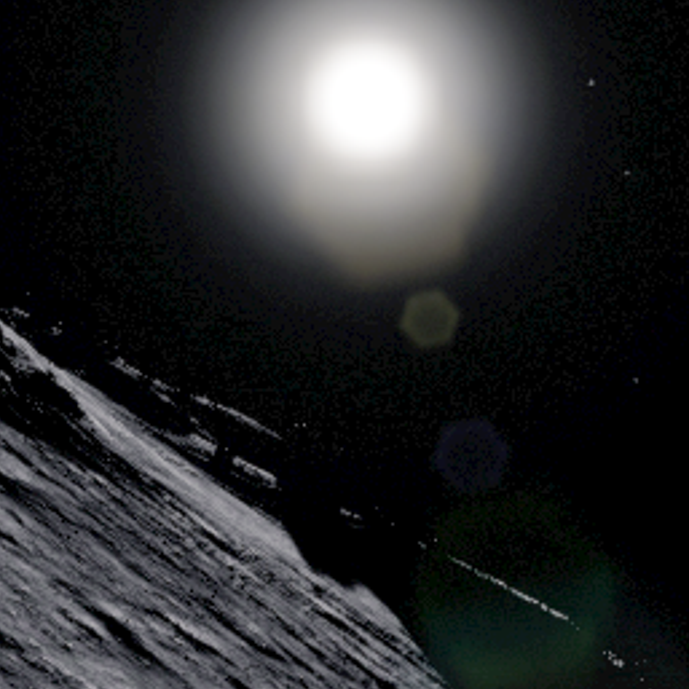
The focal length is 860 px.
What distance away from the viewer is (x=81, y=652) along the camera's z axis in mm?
8961

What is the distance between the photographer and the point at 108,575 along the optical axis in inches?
483

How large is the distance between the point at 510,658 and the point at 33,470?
77.4ft

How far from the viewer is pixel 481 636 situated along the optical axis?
3298 cm

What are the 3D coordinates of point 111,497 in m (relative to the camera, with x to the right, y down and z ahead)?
(-4.43, 3.10, 17.39)

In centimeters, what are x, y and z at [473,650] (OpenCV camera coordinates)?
(504, 1177, 3172)

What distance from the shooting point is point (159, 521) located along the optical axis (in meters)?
18.2

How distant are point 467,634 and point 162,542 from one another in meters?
19.7

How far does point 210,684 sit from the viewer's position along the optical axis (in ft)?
34.3

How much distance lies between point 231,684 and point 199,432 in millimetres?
37779

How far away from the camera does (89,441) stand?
21.4 meters

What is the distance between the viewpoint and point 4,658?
777 cm

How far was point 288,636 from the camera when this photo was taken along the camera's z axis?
51.2ft

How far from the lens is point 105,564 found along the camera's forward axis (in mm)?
12701

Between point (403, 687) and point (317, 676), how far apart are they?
14.8ft

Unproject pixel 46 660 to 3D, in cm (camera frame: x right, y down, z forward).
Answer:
(-270, 299, 825)
